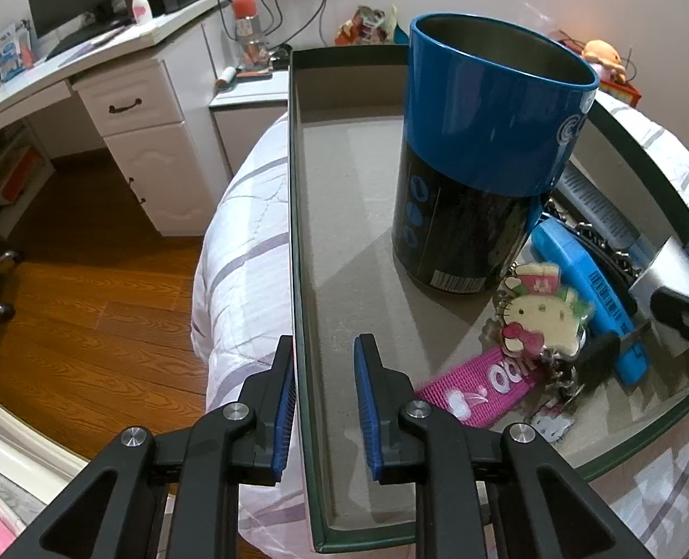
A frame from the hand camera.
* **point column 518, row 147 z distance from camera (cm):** 7.9
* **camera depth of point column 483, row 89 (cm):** 7.0
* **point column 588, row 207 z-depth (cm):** 17.1
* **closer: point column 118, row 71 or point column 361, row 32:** point column 118, row 71
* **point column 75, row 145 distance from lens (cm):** 130.0
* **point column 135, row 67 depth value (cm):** 53.6
